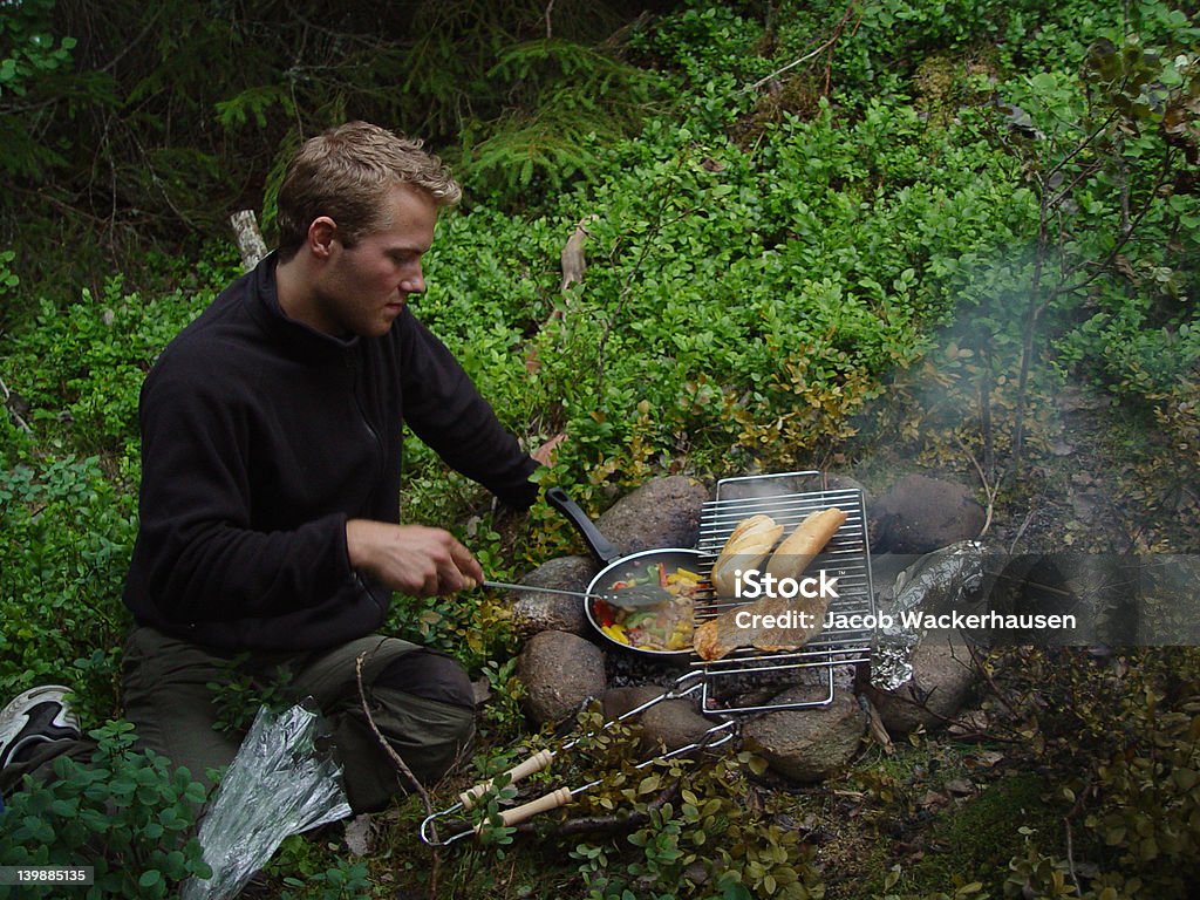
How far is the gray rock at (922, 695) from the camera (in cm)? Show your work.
Opposite edges: (881, 722), (971, 650)
Actual size ≈ 34.2 cm
Size in the image = √((971 - 881)² + (722 - 650)²) = 115 px
Focal length ≈ 1150 px
Distance from the camera = focal length × actual size / size in the image = 1150 × 34.2 / 115 = 342.0 cm
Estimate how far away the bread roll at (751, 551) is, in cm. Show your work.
Opposite edges: (771, 517), (718, 595)
Actual size ≈ 30.1 cm
Size in the image = √((771 - 718)² + (595 - 517)²) = 94 px
Distance from the camera = focal length × actual size / size in the image = 1150 × 30.1 / 94 = 368.2 cm
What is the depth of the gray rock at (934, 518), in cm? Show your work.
Opposite edges: (868, 513), (985, 513)
Actual size ≈ 39.3 cm
Size in the image = 985 - 868 = 117 px
Distance from the camera = focal length × actual size / size in the image = 1150 × 39.3 / 117 = 386.3 cm
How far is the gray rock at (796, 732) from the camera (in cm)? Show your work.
Opposite edges: (741, 729), (867, 729)
Actual size ≈ 36.3 cm
Size in the image = 867 - 741 = 126 px
Distance from the camera = focal length × actual size / size in the image = 1150 × 36.3 / 126 = 331.3 cm
